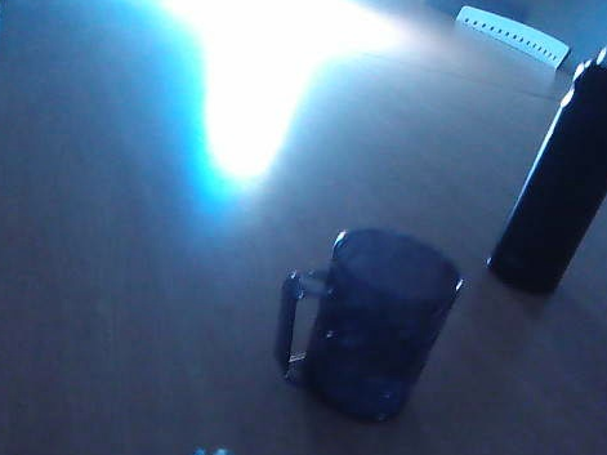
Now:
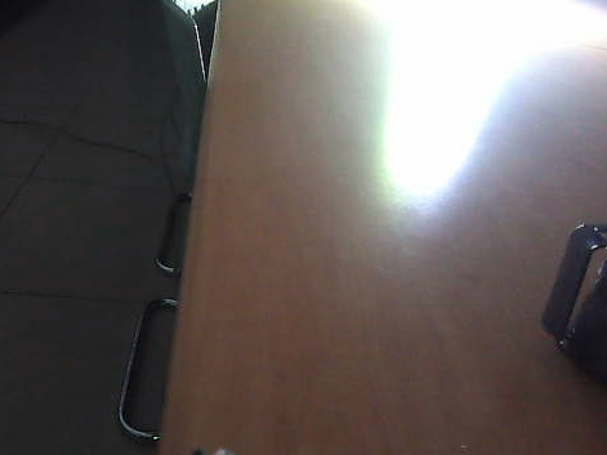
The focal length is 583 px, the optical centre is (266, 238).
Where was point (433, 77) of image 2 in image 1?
[220, 96]
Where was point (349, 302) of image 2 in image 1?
[103, 360]
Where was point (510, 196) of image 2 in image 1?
[274, 223]
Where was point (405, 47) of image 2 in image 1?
[196, 61]
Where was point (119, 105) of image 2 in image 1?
out of view
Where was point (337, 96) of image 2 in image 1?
[119, 121]
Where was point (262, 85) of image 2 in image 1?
[38, 113]
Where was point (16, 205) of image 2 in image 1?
out of view
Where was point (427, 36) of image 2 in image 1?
[219, 49]
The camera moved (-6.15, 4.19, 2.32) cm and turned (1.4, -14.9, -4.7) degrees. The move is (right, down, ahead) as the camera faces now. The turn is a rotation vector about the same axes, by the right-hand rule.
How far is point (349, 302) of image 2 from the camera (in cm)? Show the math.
In image 1: (103, 360)
Lens distortion: small
With the camera's turn undone = (103, 360) rotated by (-1.4, 14.9, 4.7) degrees = (249, 363)
Disparity in x = 249 − 349 = -100 px
Pixels from centre = 249 − 266 = -17 px
Depth = (focal length × move right − pixels from centre × move ahead) ÷ disparity = (583 × (-6.15) − (-17) × 2.32) ÷ (-100) = (-3585.45 − (-39.44)) ÷ (-100) = -3546.01 ÷ (-100) = 35.5 cm
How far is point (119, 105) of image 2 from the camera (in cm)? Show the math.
In image 1: out of view, so can't triangulate
Estimated depth ≈ 276.3 cm
